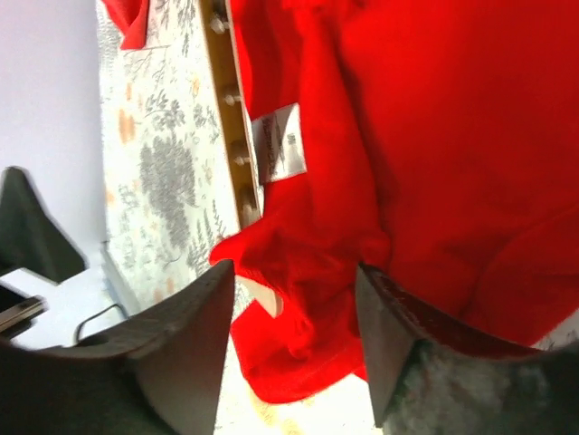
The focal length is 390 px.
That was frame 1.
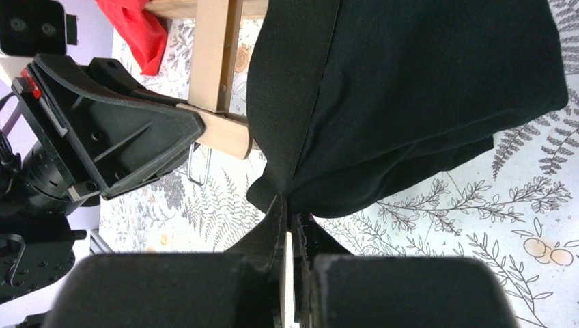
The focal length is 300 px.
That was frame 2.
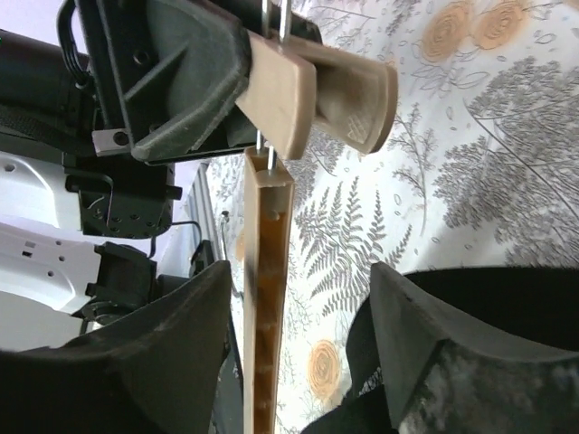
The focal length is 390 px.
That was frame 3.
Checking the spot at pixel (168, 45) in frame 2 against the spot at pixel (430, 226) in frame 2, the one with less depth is the spot at pixel (430, 226) in frame 2.
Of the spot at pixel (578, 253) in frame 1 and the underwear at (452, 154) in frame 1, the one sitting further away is the underwear at (452, 154) in frame 1.
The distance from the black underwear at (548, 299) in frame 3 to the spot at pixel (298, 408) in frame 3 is 19.9 centimeters.
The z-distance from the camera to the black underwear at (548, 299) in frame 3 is 15.4 centimeters.
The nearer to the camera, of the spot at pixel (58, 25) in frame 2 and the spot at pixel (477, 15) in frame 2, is the spot at pixel (477, 15) in frame 2.
